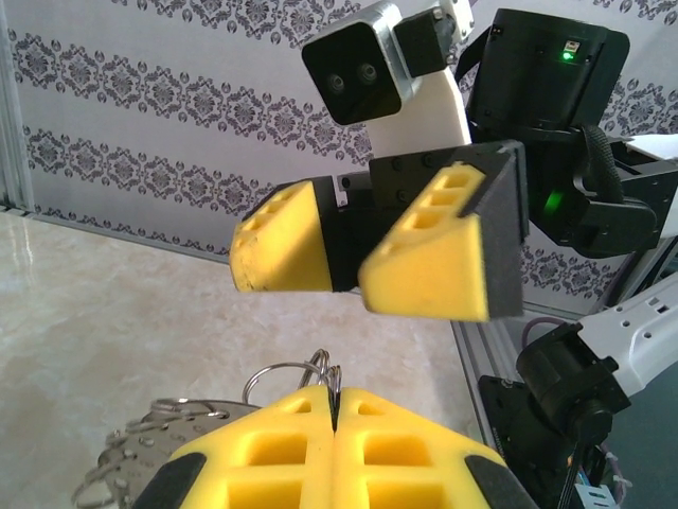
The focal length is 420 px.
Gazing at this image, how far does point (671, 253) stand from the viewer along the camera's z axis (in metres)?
0.61

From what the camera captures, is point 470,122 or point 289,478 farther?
point 470,122

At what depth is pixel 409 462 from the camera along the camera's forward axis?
0.07m

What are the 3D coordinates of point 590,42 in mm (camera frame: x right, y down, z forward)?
(126, -105, 201)

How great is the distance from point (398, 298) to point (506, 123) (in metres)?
0.15

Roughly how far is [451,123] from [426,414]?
0.38 m

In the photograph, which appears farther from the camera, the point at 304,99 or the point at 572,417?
the point at 304,99

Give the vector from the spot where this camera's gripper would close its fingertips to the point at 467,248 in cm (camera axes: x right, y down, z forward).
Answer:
(3.9, -3.7, 2.7)

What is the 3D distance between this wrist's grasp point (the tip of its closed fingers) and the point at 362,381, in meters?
0.41

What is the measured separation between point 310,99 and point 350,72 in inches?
17.39

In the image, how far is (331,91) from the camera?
182mm

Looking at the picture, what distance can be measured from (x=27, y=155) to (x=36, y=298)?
1.003 feet

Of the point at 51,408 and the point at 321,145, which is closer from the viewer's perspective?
the point at 51,408

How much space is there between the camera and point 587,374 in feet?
1.18

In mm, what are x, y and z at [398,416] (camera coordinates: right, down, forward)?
(12, 29, 77)

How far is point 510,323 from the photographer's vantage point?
669 millimetres

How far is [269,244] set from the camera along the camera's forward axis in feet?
0.60

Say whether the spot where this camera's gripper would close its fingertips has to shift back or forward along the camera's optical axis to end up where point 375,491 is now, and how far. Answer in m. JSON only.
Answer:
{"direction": "back", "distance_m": 0.035}

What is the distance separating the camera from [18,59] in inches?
23.04

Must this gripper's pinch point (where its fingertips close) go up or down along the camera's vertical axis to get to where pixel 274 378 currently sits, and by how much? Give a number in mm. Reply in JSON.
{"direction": "down", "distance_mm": 99}

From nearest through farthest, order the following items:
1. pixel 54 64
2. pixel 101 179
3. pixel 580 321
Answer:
pixel 580 321
pixel 54 64
pixel 101 179

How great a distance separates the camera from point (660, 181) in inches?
9.51

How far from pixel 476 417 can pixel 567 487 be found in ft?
0.35

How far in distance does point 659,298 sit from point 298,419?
410 mm

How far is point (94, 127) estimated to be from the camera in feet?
2.06

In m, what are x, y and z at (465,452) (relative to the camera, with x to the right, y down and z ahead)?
(0.021, 0.030, 0.065)

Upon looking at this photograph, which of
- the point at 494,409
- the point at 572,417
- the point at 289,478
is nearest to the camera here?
the point at 289,478
